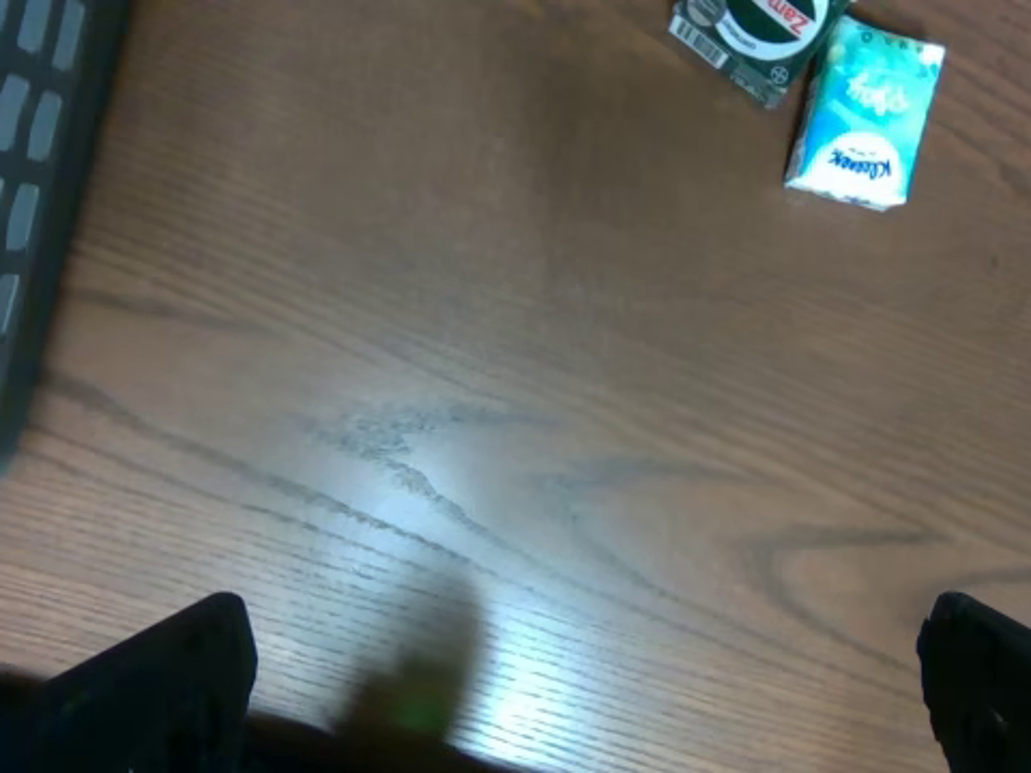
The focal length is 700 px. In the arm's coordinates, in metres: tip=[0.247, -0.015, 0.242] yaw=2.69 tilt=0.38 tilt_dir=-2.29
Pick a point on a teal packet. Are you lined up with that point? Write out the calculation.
Teal packet: pixel (879, 67)
Spot straight below the gripper: (524, 408)
Gap right in the image ≈ 0.158 m
Gap up in the image ≈ 0.160 m
Image right, in the arm's axes = (cos(yaw), sin(yaw)) = (cos(2.69), sin(2.69)) = (-0.900, 0.436)
Image up, in the arm's axes = (-sin(yaw), cos(yaw)) = (-0.436, -0.900)
Move = gap right × image right + gap up × image up = 0.158 × (-0.900, 0.436) + 0.160 × (-0.436, -0.900) = (-0.212, -0.075) m
Goal = tip + move = (0.247, -0.015) + (-0.212, -0.075) = (0.035, -0.090) m
Length of the move = √((-0.212)² + (-0.075)²) = 0.225 m
Lined up (within 0.02 m)? 0.225 ≥ 0.02, so no
